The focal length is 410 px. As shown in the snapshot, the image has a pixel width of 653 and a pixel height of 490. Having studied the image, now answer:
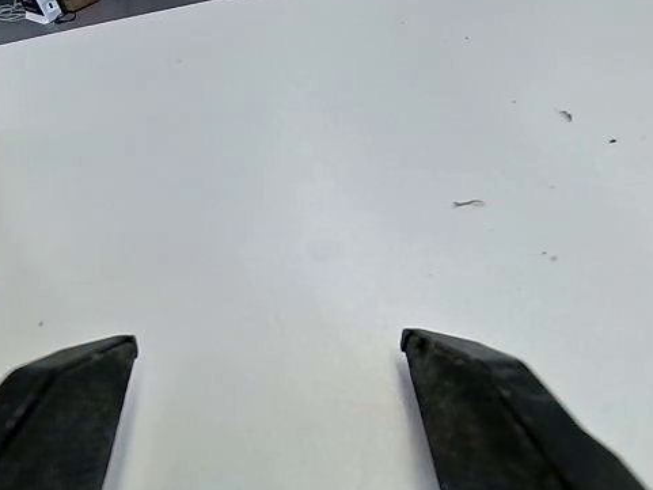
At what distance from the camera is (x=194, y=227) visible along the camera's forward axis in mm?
139

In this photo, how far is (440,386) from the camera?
0.082m

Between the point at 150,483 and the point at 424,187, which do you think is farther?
the point at 424,187

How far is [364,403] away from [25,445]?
0.070 m

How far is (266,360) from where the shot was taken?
0.105m

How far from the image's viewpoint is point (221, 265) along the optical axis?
127 millimetres

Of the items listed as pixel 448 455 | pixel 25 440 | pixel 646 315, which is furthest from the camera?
pixel 646 315

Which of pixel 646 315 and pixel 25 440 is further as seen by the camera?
pixel 646 315

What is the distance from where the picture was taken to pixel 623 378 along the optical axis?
10.1 cm

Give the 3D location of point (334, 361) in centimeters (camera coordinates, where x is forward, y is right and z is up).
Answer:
(10.4, 0.2, -3.0)

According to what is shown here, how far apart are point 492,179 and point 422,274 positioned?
0.049 metres

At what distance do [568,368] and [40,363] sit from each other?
11.4 cm

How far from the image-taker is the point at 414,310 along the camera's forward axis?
116 mm

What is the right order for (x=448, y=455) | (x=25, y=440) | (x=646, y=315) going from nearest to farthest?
(x=25, y=440) → (x=448, y=455) → (x=646, y=315)

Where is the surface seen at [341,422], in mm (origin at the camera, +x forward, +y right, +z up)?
(93, 4, -42)

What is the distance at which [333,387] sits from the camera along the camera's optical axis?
99 mm

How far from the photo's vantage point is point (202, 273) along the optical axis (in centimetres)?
12.5

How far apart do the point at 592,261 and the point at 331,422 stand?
0.289 feet

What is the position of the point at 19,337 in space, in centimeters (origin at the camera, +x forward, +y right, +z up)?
(11.3, -9.2, -2.7)

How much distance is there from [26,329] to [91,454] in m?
0.065

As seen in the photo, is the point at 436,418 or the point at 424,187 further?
the point at 424,187

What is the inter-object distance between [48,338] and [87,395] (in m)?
0.056

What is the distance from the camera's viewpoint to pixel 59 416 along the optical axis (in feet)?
0.203
